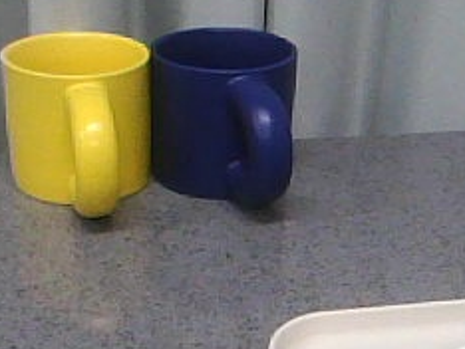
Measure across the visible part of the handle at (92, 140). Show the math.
True span ≈ 7.5 cm
Endpoints: (89, 82), (97, 216)
Span in the image = √((97 - 89)² + (216 - 82)²) = 134 px
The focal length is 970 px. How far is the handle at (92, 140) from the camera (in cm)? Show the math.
Distance = focal length × true span / span in the image = 970 × 7.5 / 134 = 54.3 cm
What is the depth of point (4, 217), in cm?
57.0
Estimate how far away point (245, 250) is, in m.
0.54
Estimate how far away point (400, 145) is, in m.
0.66
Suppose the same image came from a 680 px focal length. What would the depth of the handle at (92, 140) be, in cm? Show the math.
Distance = focal length × true span / span in the image = 680 × 7.5 / 134 = 38.1 cm
